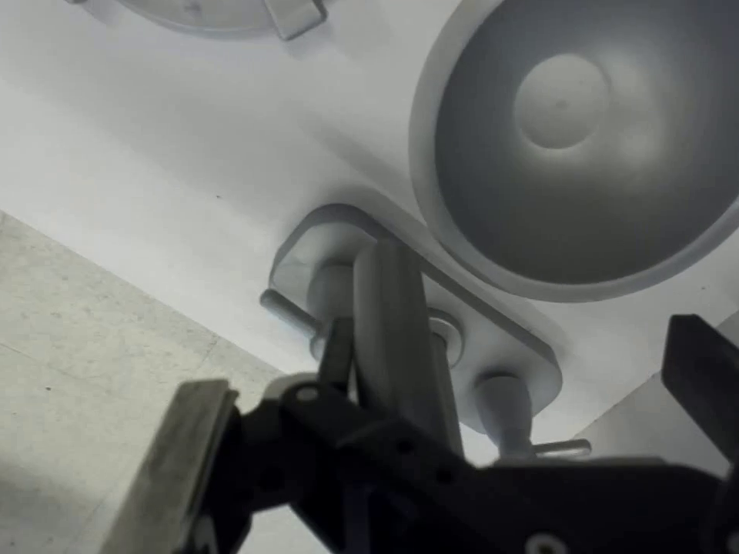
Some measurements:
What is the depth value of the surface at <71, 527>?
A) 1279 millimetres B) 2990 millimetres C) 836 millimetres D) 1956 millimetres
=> A) 1279 millimetres
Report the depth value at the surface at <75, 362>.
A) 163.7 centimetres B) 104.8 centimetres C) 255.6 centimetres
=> B) 104.8 centimetres
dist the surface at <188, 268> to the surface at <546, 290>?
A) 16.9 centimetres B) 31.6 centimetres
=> A) 16.9 centimetres
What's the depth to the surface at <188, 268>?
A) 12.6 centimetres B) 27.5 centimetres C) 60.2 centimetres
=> B) 27.5 centimetres
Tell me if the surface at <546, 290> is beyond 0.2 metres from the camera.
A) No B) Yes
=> B) Yes
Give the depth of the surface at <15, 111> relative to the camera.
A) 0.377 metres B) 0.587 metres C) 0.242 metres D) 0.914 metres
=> C) 0.242 metres
